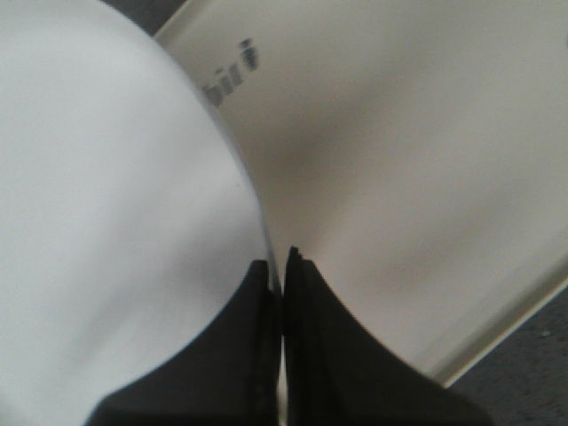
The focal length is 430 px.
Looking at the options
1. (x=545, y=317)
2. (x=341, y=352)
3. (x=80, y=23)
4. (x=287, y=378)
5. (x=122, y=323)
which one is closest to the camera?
(x=341, y=352)

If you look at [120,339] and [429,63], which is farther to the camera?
[429,63]

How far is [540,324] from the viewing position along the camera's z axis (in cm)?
22.9

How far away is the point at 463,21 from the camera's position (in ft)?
0.785

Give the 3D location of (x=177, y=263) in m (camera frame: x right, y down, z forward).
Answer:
(-0.038, 0.025, 0.155)

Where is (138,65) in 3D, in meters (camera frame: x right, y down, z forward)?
(-0.047, -0.041, 0.141)

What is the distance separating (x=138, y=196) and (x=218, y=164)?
0.033 metres

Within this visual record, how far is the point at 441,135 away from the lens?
23.8cm

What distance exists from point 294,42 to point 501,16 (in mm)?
113

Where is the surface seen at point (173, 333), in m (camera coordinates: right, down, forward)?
(-0.040, 0.050, 0.157)

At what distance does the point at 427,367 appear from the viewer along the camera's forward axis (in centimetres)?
23.8

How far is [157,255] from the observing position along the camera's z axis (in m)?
0.156

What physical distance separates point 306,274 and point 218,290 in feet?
0.172

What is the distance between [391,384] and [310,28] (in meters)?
0.224

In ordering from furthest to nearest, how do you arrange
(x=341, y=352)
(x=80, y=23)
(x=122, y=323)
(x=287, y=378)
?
(x=122, y=323) > (x=80, y=23) > (x=287, y=378) > (x=341, y=352)

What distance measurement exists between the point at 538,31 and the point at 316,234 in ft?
0.530

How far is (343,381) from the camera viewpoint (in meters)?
0.065

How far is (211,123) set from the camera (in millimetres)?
142

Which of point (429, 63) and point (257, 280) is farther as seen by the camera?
point (429, 63)

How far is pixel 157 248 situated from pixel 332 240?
0.119 m

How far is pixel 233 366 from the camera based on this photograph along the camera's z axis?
0.226ft

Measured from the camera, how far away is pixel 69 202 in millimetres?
159
